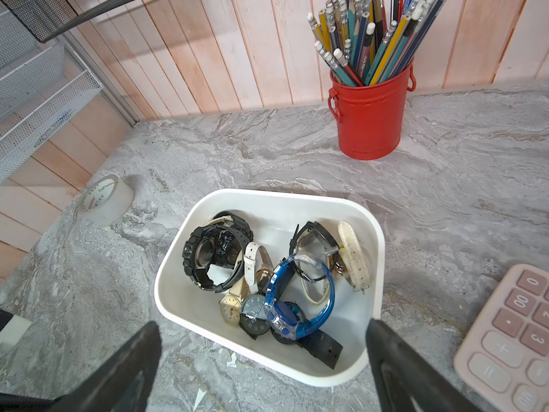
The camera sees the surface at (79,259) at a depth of 17.8 in.
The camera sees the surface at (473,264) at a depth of 9.8 in.
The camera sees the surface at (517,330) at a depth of 7.9 in.
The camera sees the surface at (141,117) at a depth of 29.1 in.
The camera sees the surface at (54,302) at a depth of 16.1 in.
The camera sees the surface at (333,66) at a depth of 10.2 in.
